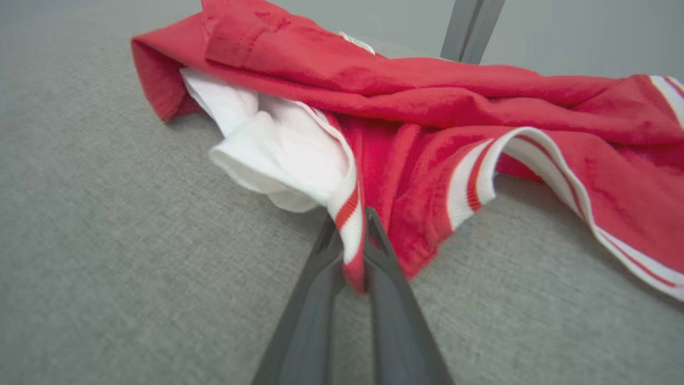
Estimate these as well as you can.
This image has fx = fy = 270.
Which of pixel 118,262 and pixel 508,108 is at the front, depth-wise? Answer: Pretty sure it's pixel 118,262.
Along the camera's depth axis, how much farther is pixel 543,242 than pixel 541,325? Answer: Pixel 543,242 is 2.0 cm farther back.
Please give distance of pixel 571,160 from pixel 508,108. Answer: That's roughly 4.0 cm.
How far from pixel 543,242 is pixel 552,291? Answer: It's about 2.2 cm.
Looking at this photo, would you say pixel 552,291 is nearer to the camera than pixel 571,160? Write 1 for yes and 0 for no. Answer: 1
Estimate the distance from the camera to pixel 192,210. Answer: 12.0 cm, roughly.
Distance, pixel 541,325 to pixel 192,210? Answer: Close to 14.6 cm.
